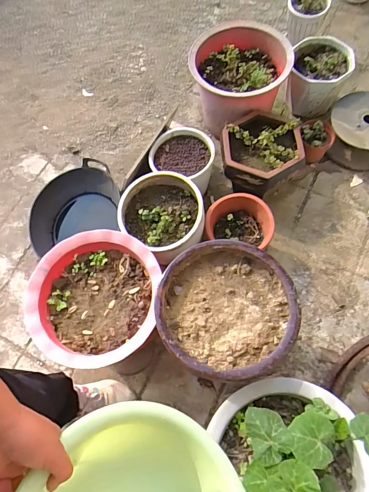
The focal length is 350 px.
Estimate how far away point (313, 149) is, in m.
1.321
